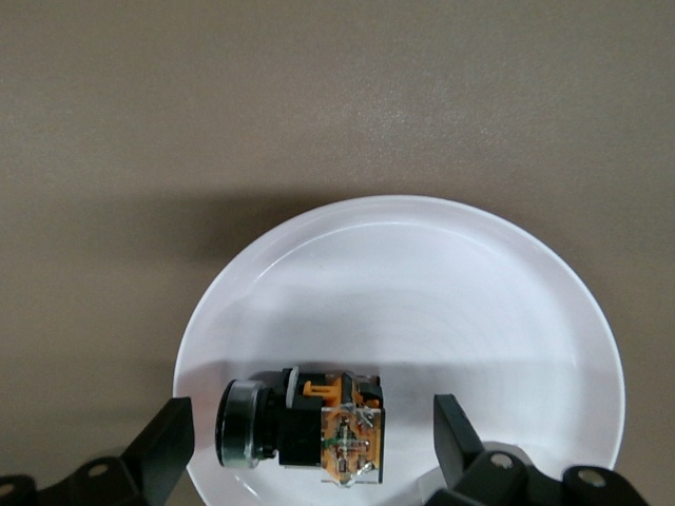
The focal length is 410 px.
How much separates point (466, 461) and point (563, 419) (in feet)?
0.31

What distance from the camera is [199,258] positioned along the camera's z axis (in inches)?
7.11

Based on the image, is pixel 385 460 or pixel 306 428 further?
pixel 385 460

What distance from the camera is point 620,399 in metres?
0.17

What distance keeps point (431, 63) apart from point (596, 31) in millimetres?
64

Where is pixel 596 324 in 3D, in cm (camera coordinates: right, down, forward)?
(10.4, 2.8, 16.5)

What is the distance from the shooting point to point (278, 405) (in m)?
0.16

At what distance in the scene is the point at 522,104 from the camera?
162 mm

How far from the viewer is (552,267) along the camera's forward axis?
162 mm

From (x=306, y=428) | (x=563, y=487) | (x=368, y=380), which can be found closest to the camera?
(x=563, y=487)

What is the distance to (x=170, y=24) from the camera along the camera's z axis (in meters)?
0.16

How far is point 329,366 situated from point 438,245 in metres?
0.07

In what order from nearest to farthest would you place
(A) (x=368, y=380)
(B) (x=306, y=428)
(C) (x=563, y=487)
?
1. (C) (x=563, y=487)
2. (B) (x=306, y=428)
3. (A) (x=368, y=380)

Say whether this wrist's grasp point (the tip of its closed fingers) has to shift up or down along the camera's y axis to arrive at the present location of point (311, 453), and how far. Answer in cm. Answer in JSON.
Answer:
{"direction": "down", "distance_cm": 1.9}

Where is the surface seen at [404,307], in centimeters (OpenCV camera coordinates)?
(2.8, 2.3, 17.6)

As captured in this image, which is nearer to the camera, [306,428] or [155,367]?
[306,428]

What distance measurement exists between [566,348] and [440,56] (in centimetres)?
13.3

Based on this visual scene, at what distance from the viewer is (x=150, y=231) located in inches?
7.04

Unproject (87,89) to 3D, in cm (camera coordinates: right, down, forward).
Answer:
(-10.5, -6.9, 16.8)

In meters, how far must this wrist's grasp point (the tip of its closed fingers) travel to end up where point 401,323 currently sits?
0.05

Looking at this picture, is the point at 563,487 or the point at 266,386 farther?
the point at 266,386

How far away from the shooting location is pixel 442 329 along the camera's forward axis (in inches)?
6.98

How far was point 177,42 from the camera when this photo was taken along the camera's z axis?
163 millimetres

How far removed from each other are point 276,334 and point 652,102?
180mm

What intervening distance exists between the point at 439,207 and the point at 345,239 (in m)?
0.04

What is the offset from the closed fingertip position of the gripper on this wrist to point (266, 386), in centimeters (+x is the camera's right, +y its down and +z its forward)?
(-2.1, -0.2, 1.4)

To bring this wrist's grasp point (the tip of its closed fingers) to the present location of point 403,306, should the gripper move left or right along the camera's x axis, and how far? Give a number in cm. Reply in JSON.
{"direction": "right", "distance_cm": 3.8}
